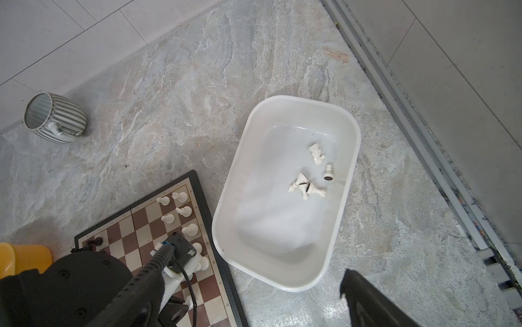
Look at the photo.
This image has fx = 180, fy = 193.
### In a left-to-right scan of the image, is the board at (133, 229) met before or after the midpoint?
before

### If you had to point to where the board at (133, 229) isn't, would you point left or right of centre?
right

